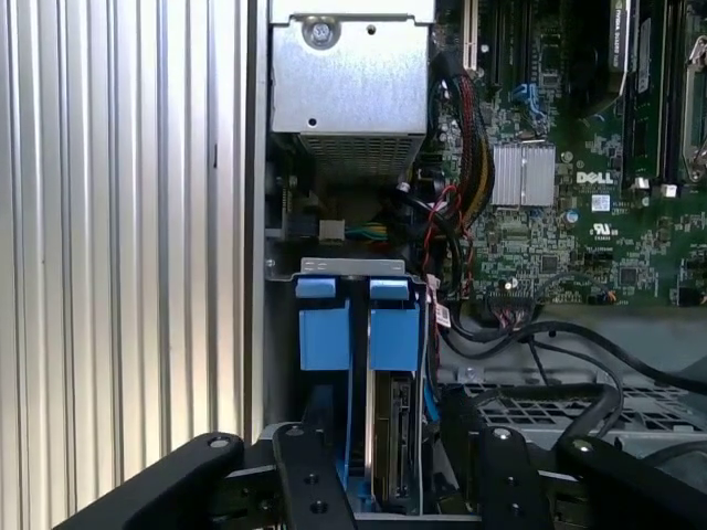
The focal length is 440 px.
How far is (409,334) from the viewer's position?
186mm

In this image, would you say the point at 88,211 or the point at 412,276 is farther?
the point at 88,211

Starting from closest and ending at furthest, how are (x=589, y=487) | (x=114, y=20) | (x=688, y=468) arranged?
1. (x=589, y=487)
2. (x=688, y=468)
3. (x=114, y=20)

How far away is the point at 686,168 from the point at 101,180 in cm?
43.9

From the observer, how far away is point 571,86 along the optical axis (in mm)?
297

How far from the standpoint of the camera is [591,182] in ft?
1.03

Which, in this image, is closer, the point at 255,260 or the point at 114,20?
the point at 255,260

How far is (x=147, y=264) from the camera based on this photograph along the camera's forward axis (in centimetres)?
34.2

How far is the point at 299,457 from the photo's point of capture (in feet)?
0.33

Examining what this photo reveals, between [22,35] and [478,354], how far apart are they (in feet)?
1.40

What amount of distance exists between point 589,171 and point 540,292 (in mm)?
94

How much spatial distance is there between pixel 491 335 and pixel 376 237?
0.12m

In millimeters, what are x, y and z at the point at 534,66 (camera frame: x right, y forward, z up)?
(130, 311, 147)

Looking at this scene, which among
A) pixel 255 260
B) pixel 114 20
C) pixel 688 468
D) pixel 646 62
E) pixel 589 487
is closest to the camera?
pixel 589 487

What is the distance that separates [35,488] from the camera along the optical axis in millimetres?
345

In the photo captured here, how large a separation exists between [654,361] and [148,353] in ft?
1.28

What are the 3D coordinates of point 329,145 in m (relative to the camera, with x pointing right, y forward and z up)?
(-0.010, 0.192, 0.055)

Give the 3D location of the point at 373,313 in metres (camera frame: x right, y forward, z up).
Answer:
(0.009, 0.186, -0.018)

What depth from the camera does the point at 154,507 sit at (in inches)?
3.26

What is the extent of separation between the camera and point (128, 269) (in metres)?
0.34

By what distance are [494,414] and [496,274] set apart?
10.0 cm

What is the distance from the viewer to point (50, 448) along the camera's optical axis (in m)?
0.34

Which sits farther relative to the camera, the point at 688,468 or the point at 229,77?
the point at 229,77
